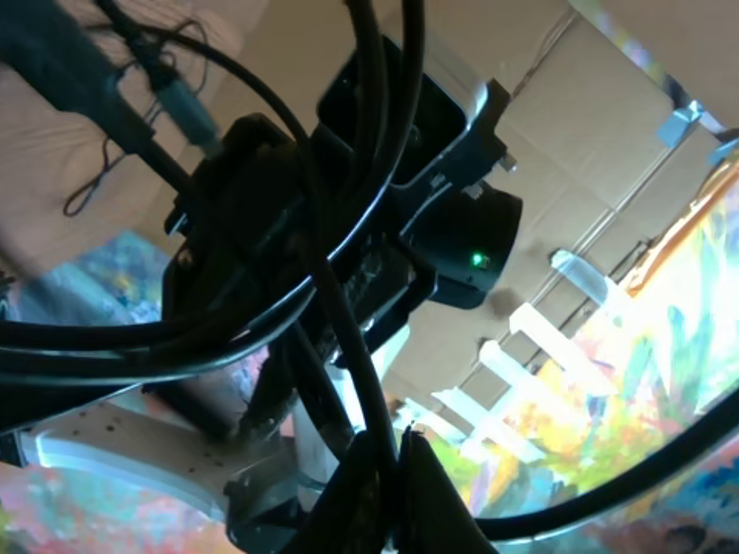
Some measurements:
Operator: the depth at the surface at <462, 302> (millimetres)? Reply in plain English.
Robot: The depth is 298mm.
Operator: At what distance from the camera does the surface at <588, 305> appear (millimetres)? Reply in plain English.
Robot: 998mm from the camera.
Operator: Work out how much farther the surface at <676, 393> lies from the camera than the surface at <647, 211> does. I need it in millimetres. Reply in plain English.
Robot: 161mm.
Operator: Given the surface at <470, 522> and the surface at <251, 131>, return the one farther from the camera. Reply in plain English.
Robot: Probably the surface at <251, 131>.
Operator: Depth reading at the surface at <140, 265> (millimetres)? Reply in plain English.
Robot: Depth: 1035mm.
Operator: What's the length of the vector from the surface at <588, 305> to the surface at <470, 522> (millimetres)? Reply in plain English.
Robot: roughly 1035mm
